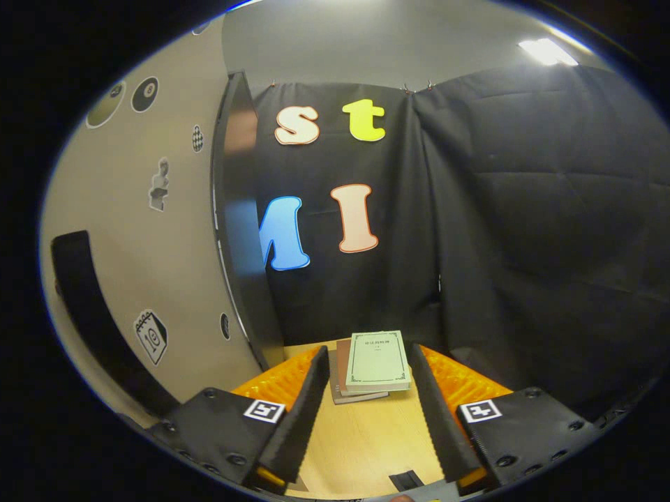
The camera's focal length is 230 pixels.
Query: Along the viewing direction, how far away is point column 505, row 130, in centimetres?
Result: Looks like 49.4 cm.
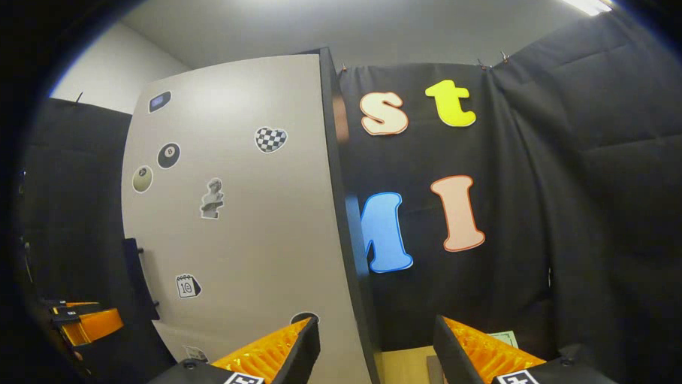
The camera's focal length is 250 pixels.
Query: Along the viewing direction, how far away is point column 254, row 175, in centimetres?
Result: Looks like 34.8 cm.
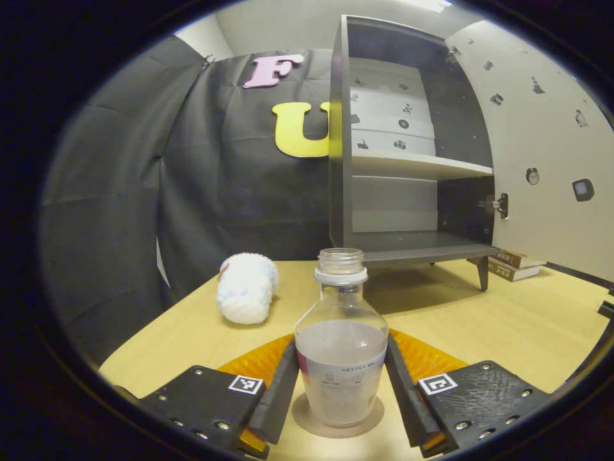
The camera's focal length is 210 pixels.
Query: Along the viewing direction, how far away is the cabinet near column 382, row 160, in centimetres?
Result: Looks like 36.2 cm.
